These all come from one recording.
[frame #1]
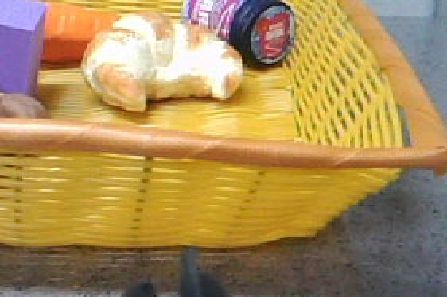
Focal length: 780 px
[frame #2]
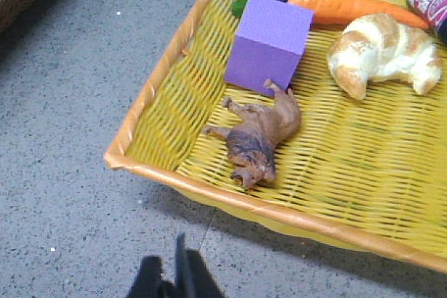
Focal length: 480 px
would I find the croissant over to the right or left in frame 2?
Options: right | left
right
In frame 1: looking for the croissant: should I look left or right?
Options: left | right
left
